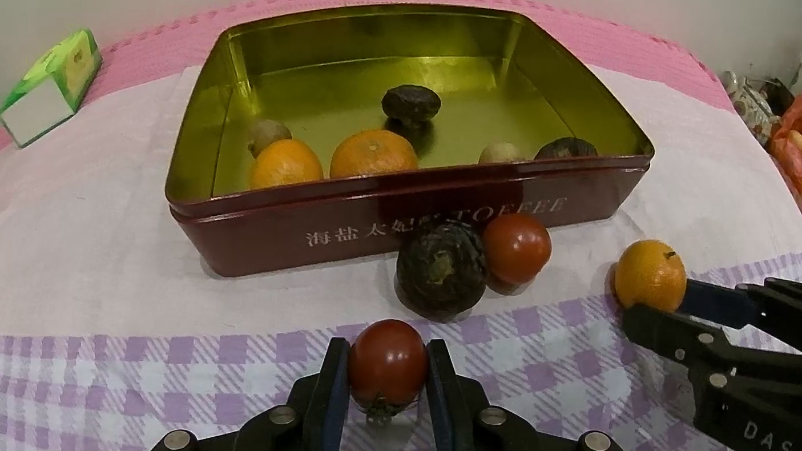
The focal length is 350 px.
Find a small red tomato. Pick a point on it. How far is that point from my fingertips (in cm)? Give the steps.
Where the fingertips would meet: pixel (385, 351), depth ~ 13.1 cm
Small red tomato: pixel (387, 366), depth ~ 10.5 cm
Ahead = object depth - fingertip depth = 10.5 - 13.1 = -2.6 cm
Right of the fingertips ~ 0.1 cm
Down from the fingertips ~ -0.2 cm
Distance = sqrt(ahead**2 + right**2 + down**2) = sqrt((-2.6)**2 + 0.1**2 + (-0.2)**2) = 2.6 cm
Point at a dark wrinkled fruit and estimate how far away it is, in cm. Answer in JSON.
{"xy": [440, 271], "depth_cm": 13.5}
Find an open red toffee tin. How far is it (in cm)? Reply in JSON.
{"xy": [407, 214], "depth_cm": 14.0}
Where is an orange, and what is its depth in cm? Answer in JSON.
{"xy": [650, 275], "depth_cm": 12.9}
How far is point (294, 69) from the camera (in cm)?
23.9
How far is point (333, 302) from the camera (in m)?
0.149
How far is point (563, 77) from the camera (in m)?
0.202
